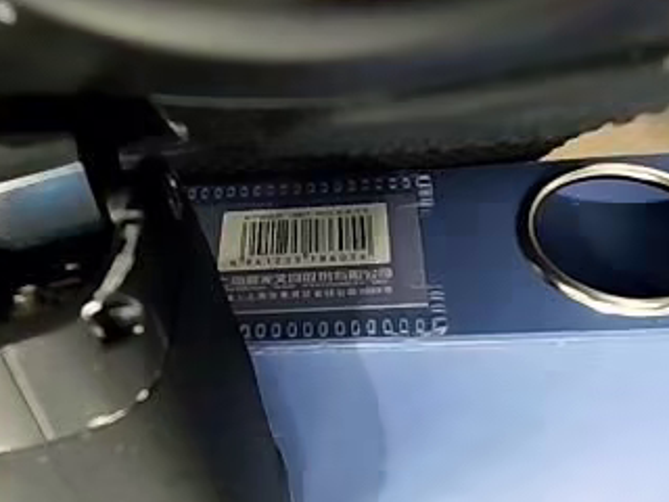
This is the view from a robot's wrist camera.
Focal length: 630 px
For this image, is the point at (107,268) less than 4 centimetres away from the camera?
no
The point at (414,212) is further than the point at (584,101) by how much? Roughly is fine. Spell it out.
four centimetres
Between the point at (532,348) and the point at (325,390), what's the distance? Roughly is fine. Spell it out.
three centimetres
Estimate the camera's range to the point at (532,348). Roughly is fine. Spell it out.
eight centimetres
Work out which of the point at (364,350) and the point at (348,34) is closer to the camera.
the point at (348,34)
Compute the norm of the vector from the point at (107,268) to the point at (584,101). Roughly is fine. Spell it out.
four centimetres
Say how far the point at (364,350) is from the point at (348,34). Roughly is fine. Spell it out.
four centimetres
